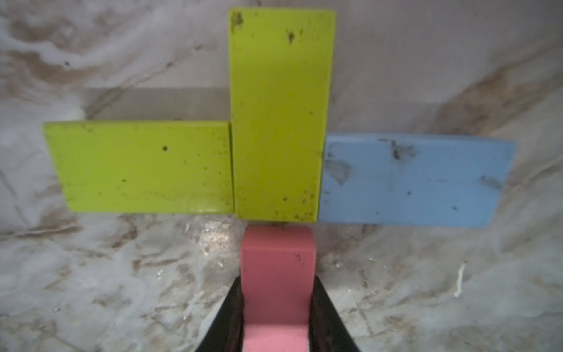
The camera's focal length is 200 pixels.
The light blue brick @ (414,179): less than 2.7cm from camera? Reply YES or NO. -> NO
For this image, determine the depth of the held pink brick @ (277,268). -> 7.4cm
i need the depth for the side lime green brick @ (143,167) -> 6.5cm
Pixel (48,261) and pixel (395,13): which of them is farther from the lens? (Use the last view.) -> pixel (48,261)
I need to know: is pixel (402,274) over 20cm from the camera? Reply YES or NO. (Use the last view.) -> NO
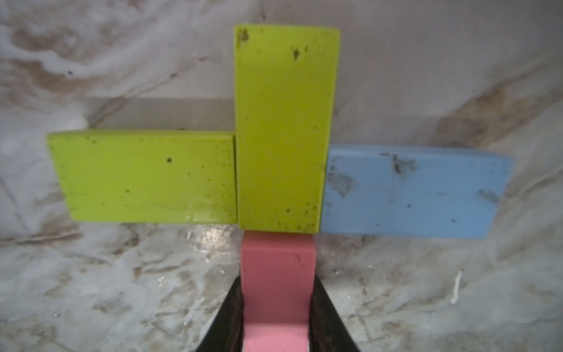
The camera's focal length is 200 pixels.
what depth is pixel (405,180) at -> 6.5cm
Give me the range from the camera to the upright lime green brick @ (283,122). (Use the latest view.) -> 6.0cm
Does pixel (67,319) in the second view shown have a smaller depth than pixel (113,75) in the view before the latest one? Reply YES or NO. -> NO
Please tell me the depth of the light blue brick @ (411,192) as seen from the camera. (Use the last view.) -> 6.6cm
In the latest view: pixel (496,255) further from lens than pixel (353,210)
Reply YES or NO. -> YES
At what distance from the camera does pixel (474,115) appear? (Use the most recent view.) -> 7.3cm
